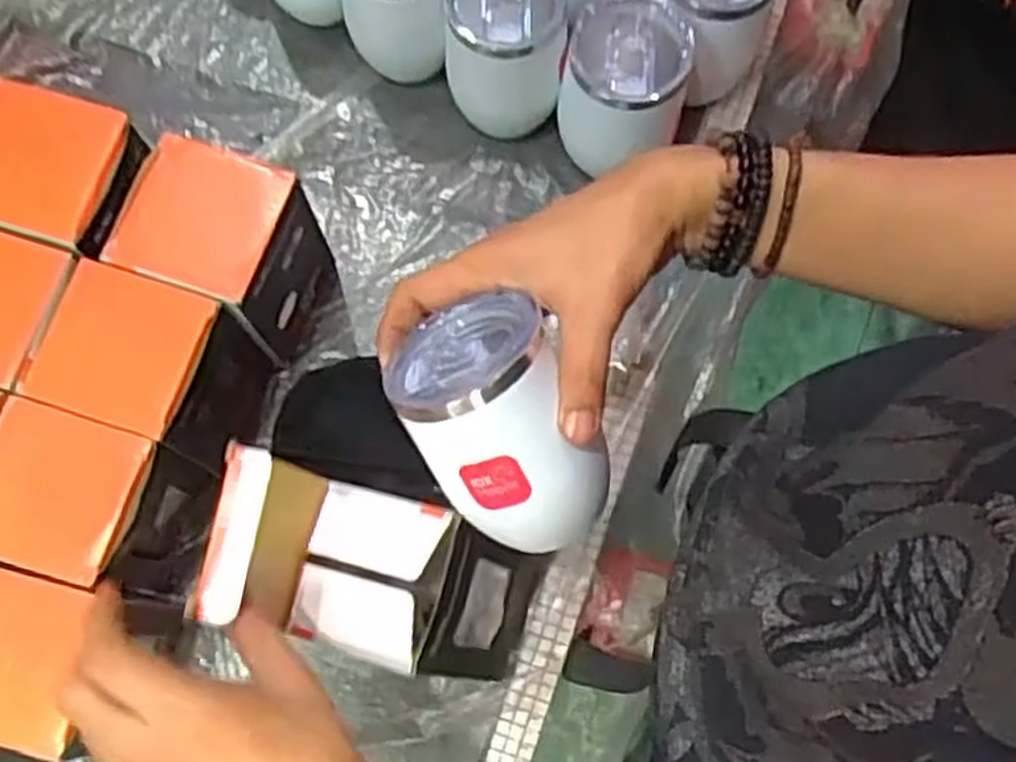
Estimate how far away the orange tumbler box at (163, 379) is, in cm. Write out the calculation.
Opposite edges: (47, 326), (262, 412)
Real span: about 15.1 cm
Span in the image = sqrt((262 - 47)^2 + (412 - 326)^2) = 232 px
Focal length: about 900 px
Distance from the camera = focal length * real span / span in the image = 900 * 15.1 / 232 = 58.6 cm
